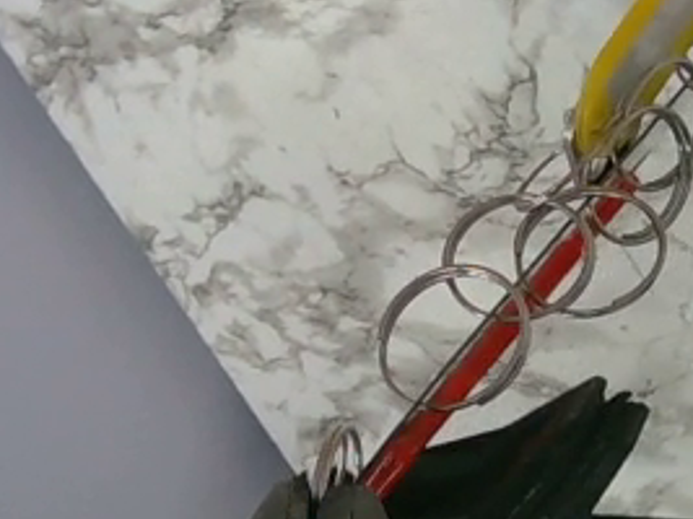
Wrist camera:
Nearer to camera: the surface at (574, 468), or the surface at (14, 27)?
The surface at (574, 468)
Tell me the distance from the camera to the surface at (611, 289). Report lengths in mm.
Around 422 millimetres
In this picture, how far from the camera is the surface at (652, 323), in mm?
Around 416 millimetres
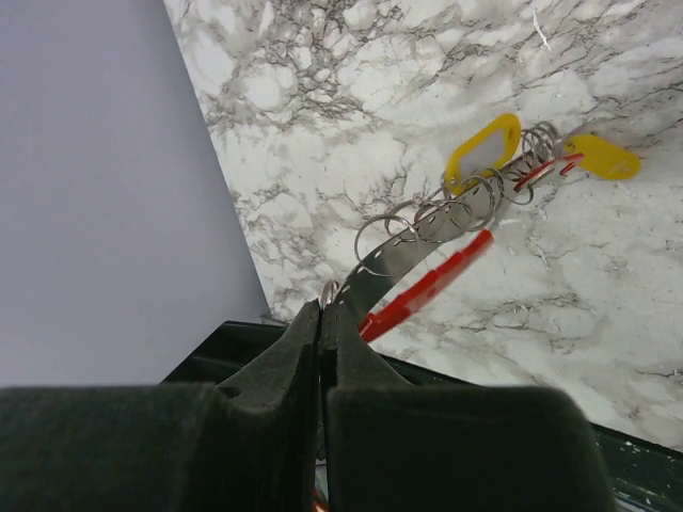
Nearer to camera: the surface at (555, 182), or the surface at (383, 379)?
The surface at (383, 379)
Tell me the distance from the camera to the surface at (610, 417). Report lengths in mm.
Around 328 millimetres
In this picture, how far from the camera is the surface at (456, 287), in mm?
Around 397 millimetres
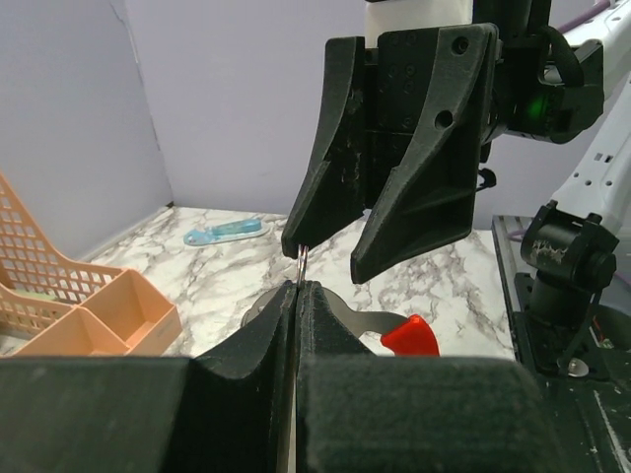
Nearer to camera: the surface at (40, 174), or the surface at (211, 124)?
The surface at (40, 174)
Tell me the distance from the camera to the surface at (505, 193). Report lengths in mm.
Around 736 millimetres
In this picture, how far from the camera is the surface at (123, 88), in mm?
Around 784 millimetres
